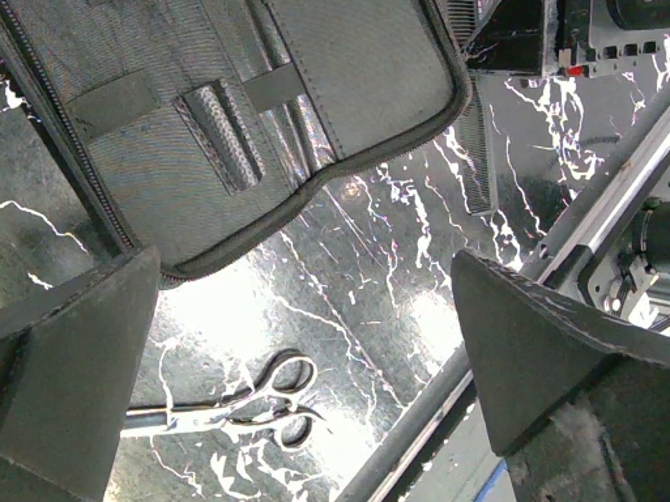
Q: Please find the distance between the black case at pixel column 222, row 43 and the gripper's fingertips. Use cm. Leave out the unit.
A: 14.5
